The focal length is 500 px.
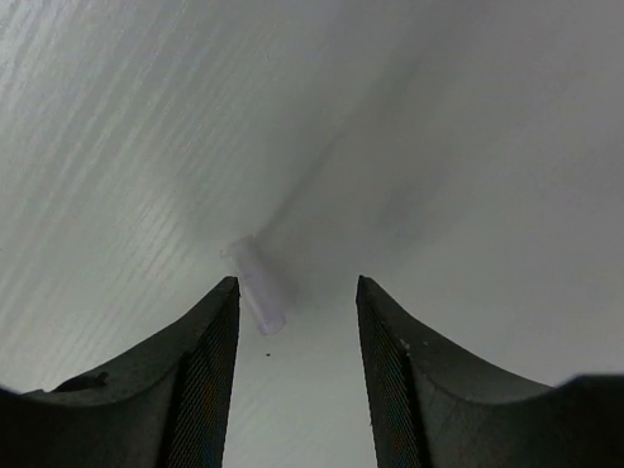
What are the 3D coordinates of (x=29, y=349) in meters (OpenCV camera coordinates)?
(-0.096, 0.039, 0.166)

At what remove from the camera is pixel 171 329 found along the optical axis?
10.4cm

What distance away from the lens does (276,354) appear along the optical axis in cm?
17.9

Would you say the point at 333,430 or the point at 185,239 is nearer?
the point at 185,239

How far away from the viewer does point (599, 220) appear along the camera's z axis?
16.7 centimetres

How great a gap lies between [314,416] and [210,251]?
3.37 inches

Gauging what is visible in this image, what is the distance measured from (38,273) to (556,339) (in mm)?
186

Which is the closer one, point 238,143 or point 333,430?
point 238,143

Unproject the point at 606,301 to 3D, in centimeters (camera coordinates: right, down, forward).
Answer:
(11.0, 2.5, 18.6)

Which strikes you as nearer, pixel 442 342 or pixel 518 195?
pixel 442 342

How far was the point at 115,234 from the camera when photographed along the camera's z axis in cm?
14.9

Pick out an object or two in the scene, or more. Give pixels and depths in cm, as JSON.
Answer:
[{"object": "pale cap", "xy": [257, 286], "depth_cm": 16.4}]

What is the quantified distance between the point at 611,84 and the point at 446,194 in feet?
0.186

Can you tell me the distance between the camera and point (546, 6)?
13.1cm

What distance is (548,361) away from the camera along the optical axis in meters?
0.198

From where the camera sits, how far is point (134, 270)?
6.12 inches

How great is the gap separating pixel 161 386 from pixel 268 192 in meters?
0.083

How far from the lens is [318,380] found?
7.39 inches
